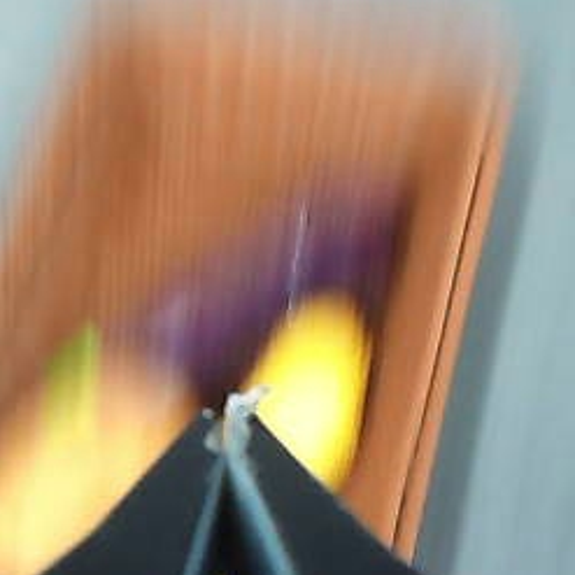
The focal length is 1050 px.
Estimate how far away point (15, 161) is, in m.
0.518
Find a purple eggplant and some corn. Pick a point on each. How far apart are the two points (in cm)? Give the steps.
Purple eggplant: pixel (268, 287), depth: about 43.8 cm
Corn: pixel (315, 378), depth: about 41.0 cm
Difference across the image: about 3.8 cm
Depth difference = 43.8 - 41.0 = 2.8 cm
Total distance = sqrt(difference across the image^2 + depth difference^2) = sqrt(3.8^2 + 2.8^2) = 4.7 cm
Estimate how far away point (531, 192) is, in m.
0.503
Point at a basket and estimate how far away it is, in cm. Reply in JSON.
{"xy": [154, 122], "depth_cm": 52.1}
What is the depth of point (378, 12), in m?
0.554
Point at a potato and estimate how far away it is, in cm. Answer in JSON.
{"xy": [54, 480], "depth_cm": 38.5}
